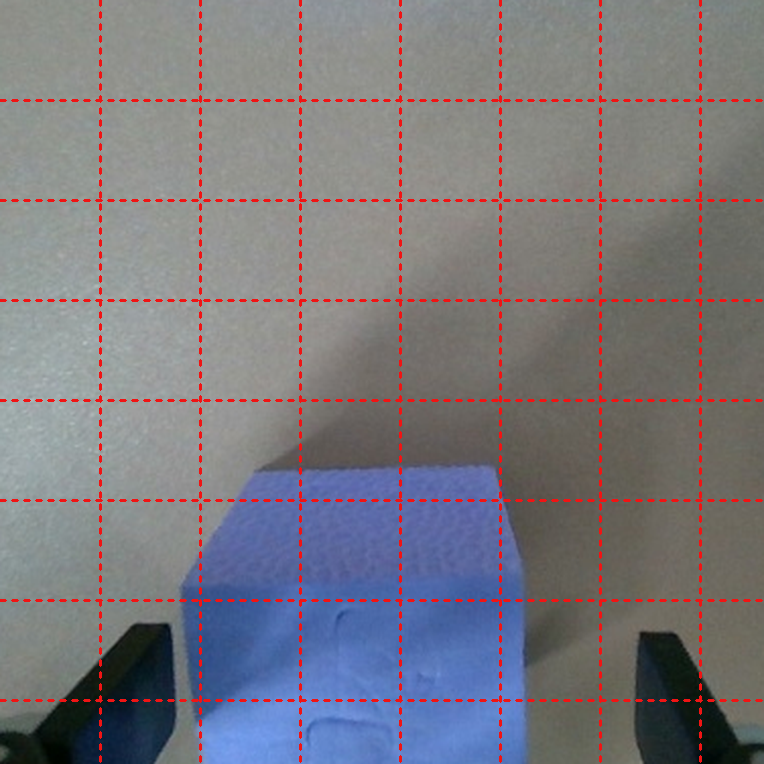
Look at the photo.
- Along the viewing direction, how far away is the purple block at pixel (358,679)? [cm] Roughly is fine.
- 14 centimeters
